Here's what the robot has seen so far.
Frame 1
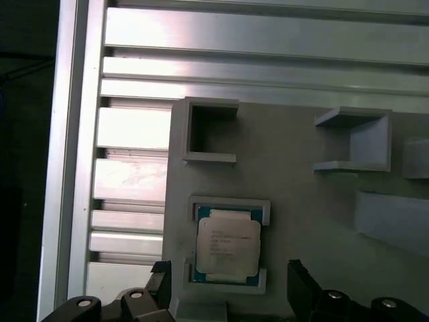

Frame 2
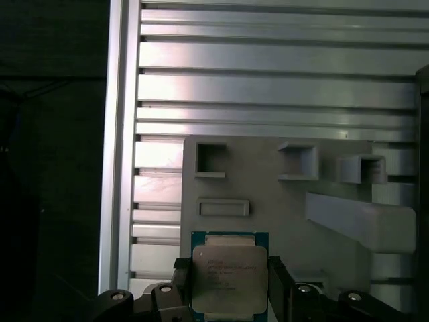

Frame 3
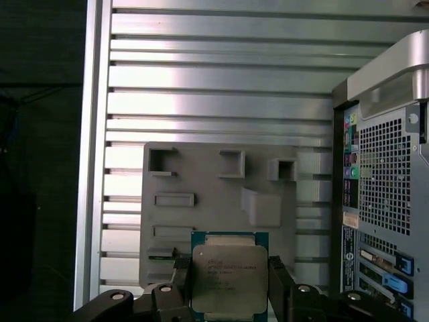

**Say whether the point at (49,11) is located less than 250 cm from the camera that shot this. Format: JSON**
{"answer": true}

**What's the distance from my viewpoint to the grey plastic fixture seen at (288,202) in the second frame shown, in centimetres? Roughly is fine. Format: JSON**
{"answer_cm": 30}

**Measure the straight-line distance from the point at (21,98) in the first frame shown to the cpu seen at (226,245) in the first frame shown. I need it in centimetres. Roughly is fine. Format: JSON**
{"answer_cm": 122}

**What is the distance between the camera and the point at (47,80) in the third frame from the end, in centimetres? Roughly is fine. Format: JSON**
{"answer_cm": 106}

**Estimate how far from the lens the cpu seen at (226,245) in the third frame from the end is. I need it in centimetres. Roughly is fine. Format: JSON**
{"answer_cm": 18}

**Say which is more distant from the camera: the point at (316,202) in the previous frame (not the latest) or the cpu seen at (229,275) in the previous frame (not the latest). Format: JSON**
{"answer": "point at (316,202) in the previous frame (not the latest)"}

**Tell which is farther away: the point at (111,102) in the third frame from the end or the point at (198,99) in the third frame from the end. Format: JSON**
{"answer": "point at (111,102) in the third frame from the end"}

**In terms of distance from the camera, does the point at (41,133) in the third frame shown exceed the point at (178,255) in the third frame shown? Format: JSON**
{"answer": true}

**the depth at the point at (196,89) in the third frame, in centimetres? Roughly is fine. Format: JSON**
{"answer_cm": 39}

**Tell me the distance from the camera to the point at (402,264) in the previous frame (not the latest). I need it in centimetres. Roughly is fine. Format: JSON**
{"answer_cm": 31}

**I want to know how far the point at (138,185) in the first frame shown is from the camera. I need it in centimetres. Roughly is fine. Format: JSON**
{"answer_cm": 20}

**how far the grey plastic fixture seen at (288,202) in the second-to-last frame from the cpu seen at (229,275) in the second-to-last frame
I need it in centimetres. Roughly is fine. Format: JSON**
{"answer_cm": 17}

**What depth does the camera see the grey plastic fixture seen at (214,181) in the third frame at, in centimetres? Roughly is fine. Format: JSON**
{"answer_cm": 38}

